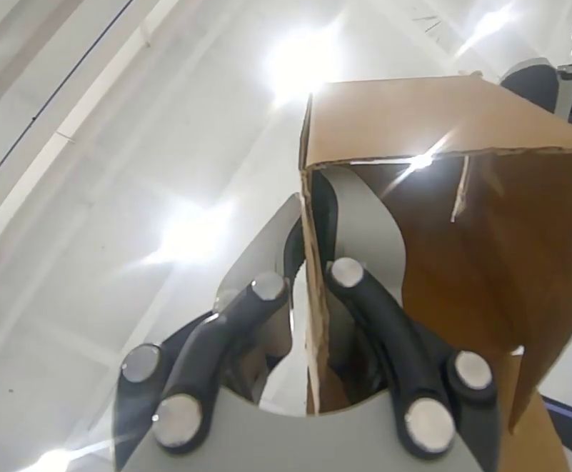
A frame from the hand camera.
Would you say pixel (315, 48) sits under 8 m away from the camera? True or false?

true

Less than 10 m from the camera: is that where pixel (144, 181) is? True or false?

true

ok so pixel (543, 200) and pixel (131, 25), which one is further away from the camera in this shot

pixel (131, 25)

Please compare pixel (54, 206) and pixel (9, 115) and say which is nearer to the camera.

pixel (9, 115)

